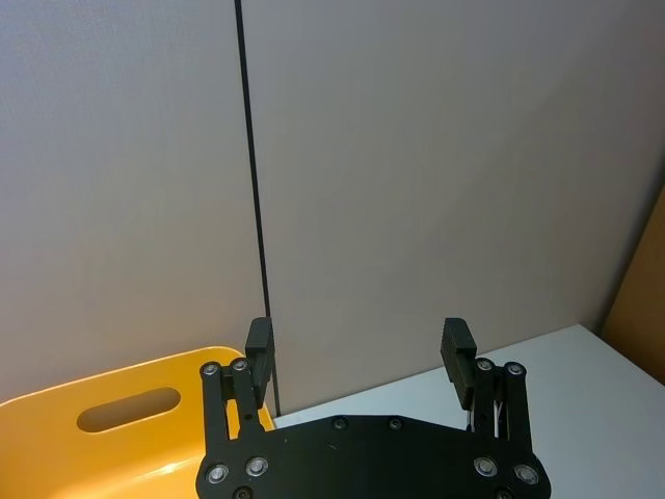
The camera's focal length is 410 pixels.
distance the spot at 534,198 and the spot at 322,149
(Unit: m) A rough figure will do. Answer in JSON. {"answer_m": 0.24}
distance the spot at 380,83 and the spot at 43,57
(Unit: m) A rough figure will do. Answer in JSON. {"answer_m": 0.21}
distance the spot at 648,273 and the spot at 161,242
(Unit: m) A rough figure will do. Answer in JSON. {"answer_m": 0.54}
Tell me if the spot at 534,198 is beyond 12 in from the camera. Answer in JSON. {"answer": true}
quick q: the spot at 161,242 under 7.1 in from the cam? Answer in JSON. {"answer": false}
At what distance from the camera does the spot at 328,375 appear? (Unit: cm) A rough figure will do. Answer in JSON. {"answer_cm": 43}
